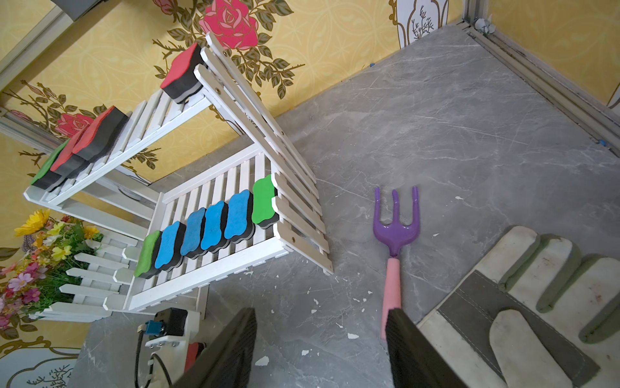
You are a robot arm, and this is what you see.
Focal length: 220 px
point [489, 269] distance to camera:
27.8cm
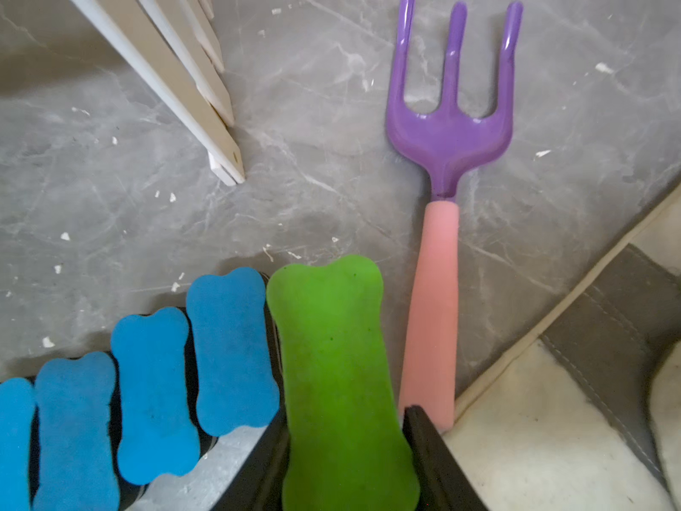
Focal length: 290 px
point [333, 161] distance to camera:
17.3cm
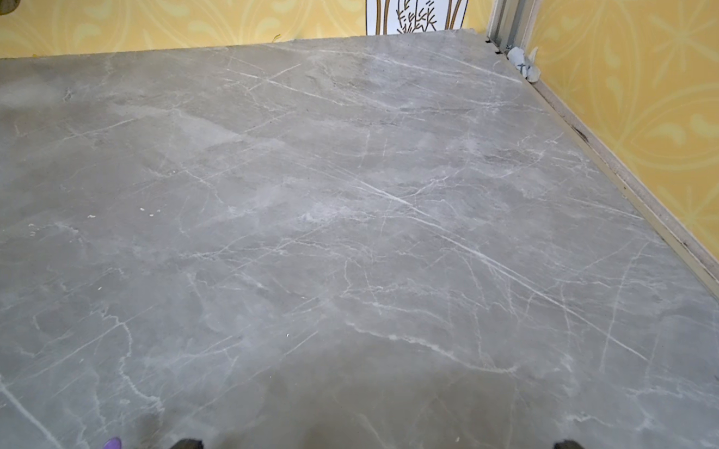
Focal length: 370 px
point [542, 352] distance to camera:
17.9cm
